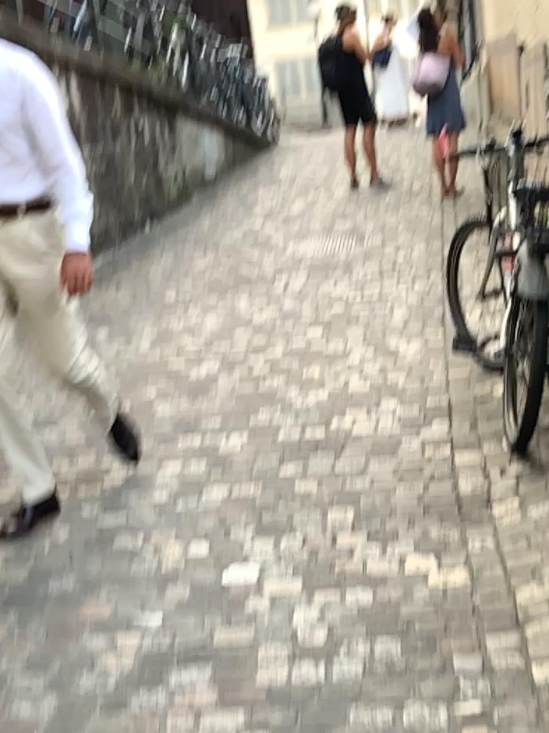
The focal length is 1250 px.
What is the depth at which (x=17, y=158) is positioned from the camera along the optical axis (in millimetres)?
3907

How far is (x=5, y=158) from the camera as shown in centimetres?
391

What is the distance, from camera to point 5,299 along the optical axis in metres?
4.06

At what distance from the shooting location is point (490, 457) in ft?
14.0

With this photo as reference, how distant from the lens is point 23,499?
412 cm

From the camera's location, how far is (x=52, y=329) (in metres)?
4.06

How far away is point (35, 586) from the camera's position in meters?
3.63

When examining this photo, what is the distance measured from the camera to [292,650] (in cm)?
309

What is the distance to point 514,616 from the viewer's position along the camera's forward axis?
310cm
